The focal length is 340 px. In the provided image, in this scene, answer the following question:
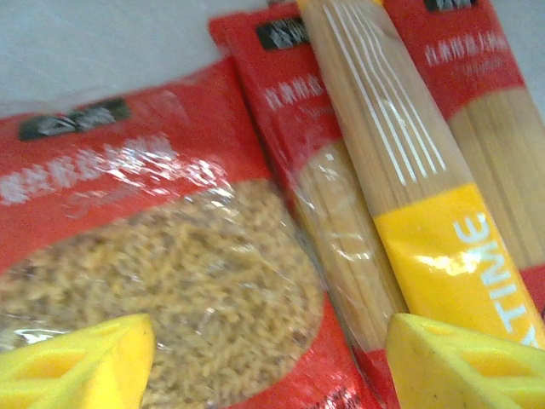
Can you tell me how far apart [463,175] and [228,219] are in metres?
0.12

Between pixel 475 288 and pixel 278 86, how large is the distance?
14.4cm

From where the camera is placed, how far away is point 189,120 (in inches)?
6.70

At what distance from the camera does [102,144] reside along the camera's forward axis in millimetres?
152

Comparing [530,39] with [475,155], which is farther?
[530,39]

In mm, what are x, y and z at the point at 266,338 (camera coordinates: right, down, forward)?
(0, 65, 164)

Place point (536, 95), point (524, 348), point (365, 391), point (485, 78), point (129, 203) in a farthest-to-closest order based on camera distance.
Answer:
point (536, 95)
point (485, 78)
point (365, 391)
point (129, 203)
point (524, 348)

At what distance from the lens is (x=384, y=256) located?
174mm

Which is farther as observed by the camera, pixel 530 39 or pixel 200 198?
pixel 530 39

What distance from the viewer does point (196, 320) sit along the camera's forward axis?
15.7 cm

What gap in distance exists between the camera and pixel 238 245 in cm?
16.5

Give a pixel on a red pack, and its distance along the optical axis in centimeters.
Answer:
(316, 170), 18.4 centimeters

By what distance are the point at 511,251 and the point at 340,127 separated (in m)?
0.13

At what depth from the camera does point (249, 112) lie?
199mm

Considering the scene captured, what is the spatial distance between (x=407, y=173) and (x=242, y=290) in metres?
0.10

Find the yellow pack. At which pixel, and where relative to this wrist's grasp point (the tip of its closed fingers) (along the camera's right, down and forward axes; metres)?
[409,170], offset (0.069, -0.052, 0.072)

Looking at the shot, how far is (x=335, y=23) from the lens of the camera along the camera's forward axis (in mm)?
182

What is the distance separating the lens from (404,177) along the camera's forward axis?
16.5cm

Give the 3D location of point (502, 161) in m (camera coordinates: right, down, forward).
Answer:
(0.149, -0.028, 0.209)
